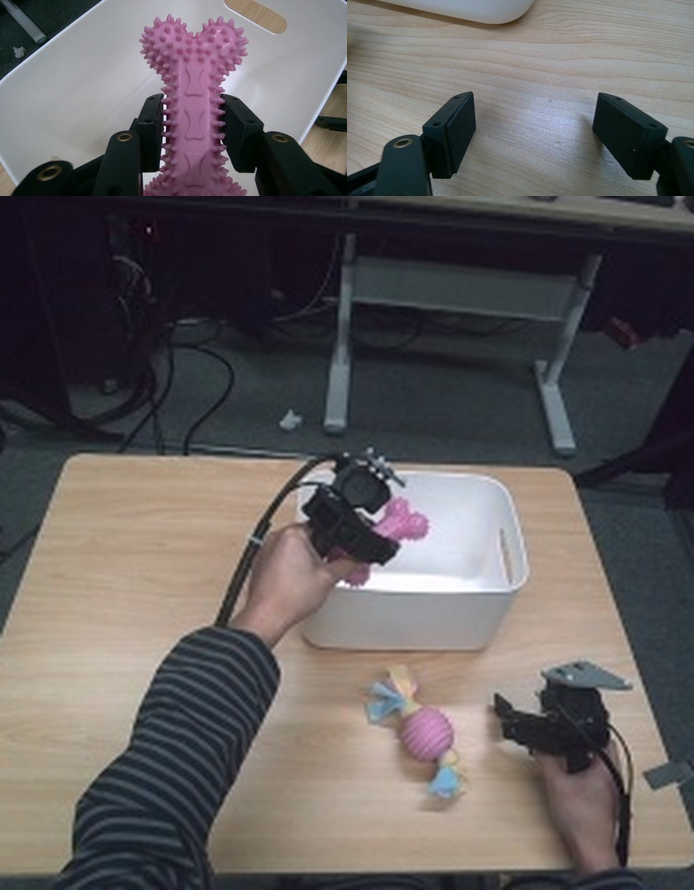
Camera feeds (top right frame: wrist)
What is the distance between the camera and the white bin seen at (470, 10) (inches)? approximately 5.0 inches
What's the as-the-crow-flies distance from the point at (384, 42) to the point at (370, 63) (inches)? approximately 0.8 inches
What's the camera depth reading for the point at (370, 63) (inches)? approximately 4.9 inches
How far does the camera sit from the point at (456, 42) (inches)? approximately 5.3 inches
